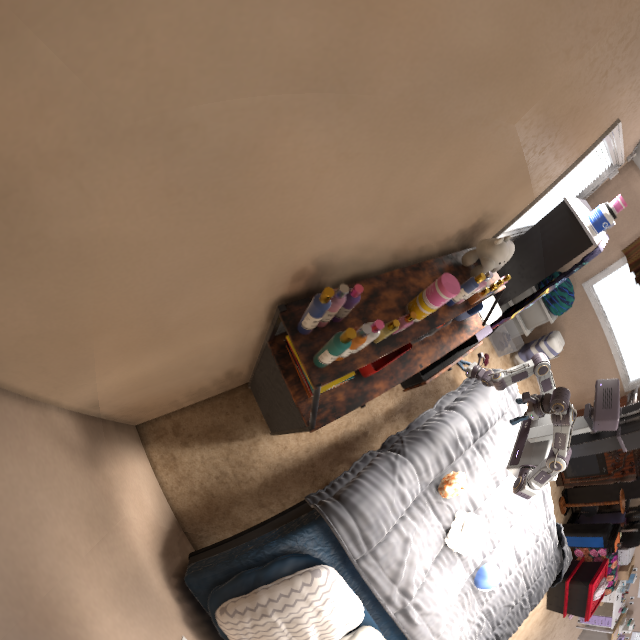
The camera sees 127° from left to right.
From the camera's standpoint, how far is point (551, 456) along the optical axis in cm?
67.3

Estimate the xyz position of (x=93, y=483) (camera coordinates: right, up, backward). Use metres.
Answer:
(-0.762, -0.550, -0.647)

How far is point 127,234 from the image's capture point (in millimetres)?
311

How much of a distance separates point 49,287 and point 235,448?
1541 millimetres

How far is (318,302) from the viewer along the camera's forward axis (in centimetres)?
61.8

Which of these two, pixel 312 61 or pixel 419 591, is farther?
pixel 419 591

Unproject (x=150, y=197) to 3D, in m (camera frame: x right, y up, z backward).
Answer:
(-0.203, 0.147, -0.283)

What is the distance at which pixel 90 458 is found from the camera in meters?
0.714

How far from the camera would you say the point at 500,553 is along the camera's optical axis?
1.081m

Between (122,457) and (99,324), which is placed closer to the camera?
(99,324)

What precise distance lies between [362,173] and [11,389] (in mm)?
932

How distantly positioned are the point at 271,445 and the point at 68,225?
5.498 ft

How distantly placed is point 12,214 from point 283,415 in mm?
1124

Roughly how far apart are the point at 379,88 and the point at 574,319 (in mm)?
3153

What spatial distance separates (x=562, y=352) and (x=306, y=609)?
3.236 m

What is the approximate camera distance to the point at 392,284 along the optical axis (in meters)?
0.925

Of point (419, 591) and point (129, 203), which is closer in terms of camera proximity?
point (129, 203)

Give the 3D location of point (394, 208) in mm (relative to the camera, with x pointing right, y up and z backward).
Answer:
(166, 248, -595)

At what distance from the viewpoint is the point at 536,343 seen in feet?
7.745

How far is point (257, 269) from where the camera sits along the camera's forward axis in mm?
576

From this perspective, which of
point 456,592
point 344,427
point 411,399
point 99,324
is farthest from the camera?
point 411,399

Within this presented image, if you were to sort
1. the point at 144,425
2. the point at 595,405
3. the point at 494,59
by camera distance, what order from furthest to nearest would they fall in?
the point at 144,425 > the point at 595,405 > the point at 494,59

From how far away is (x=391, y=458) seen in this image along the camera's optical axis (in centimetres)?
122.5
